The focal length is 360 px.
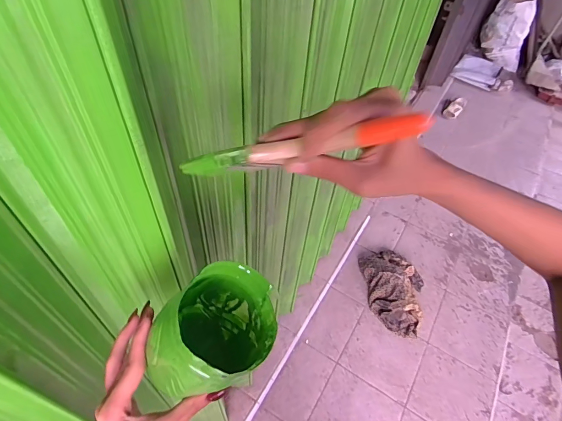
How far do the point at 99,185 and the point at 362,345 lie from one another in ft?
4.461

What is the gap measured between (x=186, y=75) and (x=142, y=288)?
0.845 feet

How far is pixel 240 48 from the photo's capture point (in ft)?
1.189

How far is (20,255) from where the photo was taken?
11.88 inches

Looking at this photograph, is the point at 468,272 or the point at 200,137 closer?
the point at 200,137

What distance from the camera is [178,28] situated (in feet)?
1.107

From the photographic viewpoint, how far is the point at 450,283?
1.649 m

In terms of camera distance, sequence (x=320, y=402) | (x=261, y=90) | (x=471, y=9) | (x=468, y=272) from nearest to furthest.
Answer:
(x=261, y=90) → (x=320, y=402) → (x=468, y=272) → (x=471, y=9)

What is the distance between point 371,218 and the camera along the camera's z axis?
180.4 cm

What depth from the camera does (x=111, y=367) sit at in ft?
1.093

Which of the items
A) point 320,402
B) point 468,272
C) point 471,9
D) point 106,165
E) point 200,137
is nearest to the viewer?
point 106,165

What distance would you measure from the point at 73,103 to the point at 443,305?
1648 millimetres

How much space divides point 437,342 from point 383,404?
35.6 centimetres

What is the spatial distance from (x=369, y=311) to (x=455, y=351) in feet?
1.200

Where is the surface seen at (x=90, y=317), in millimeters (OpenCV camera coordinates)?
(-222, 125, 416)

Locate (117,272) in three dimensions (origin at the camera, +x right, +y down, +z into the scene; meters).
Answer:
(-0.183, 0.070, 0.402)

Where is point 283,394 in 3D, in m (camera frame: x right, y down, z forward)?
(0.010, 0.679, 1.321)

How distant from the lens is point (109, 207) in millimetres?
331

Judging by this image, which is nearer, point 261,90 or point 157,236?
point 157,236

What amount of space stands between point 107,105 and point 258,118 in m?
0.332

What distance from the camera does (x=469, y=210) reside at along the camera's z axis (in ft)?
0.998

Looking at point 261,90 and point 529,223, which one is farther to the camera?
point 261,90

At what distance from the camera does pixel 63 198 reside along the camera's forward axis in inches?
11.97
